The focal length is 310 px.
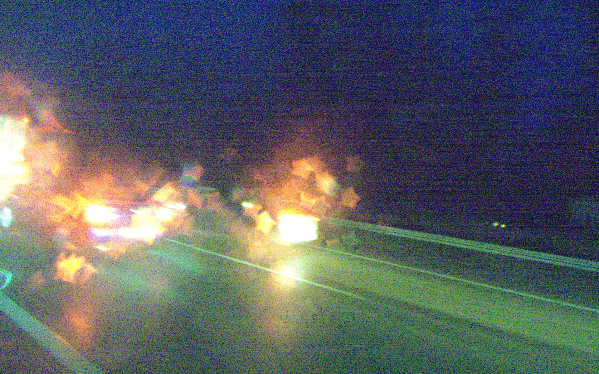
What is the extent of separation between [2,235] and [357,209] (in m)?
15.8

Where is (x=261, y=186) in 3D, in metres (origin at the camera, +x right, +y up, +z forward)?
(-3.26, 0.69, 25.36)

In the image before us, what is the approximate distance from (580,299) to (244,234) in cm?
825

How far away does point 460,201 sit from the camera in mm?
31952

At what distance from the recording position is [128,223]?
4264mm

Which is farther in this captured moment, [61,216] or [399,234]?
[399,234]

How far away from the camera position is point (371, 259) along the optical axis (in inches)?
354

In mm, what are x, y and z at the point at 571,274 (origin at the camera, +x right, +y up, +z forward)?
(9987, -2810, 11348)

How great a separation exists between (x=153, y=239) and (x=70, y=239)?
1454 millimetres

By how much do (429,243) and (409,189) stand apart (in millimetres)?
6627

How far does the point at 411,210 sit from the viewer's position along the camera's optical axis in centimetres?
2056

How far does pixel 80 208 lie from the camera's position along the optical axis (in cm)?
473

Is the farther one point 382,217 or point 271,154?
point 271,154

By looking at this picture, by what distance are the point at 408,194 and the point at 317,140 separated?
816 centimetres

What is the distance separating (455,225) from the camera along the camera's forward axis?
16.3 meters

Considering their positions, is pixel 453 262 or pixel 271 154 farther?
pixel 271 154

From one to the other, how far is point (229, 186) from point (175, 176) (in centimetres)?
660

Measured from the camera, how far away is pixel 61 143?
20347 mm

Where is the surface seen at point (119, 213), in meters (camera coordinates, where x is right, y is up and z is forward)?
(-2.53, -0.25, 4.31)

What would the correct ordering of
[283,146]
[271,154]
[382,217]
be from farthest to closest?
[271,154] → [283,146] → [382,217]

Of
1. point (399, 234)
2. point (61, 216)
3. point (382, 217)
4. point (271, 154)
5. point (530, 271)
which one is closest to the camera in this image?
point (61, 216)

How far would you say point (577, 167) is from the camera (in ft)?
73.4

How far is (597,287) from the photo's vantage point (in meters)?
9.31
